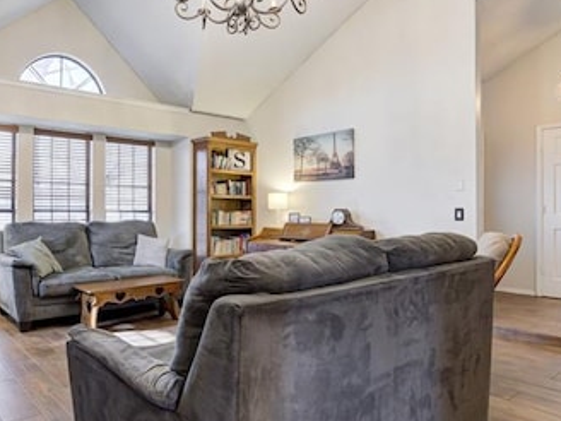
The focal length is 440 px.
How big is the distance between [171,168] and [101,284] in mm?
2835

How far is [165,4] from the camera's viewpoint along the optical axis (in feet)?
14.7

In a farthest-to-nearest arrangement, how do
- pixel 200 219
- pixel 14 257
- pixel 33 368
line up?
pixel 200 219 > pixel 14 257 > pixel 33 368

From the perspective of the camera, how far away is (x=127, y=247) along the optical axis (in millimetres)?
4742

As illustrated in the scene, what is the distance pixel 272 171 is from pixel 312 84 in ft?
4.11

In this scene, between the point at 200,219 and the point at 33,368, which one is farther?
the point at 200,219

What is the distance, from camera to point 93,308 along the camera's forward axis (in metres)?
3.38

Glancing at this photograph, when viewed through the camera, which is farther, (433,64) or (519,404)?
(433,64)

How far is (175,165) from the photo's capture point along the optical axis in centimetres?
618

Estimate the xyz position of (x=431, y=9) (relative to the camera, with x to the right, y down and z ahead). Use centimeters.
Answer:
(139, -199, 485)

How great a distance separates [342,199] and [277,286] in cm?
450

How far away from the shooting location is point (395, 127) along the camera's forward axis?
16.8 ft

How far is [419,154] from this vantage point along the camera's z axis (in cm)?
494

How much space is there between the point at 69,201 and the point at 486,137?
5386 mm

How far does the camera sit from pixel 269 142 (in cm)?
633

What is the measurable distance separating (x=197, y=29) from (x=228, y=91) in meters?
1.34

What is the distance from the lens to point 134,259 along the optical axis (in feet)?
15.4

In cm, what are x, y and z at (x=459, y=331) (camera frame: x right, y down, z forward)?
(64, 47, 189)

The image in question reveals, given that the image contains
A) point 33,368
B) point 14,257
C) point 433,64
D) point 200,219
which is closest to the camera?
point 33,368

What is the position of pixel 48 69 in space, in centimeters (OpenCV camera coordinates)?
(-281, -172, 477)

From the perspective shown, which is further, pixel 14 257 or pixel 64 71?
pixel 64 71

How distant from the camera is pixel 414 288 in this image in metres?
1.59

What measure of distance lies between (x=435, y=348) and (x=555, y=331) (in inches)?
120
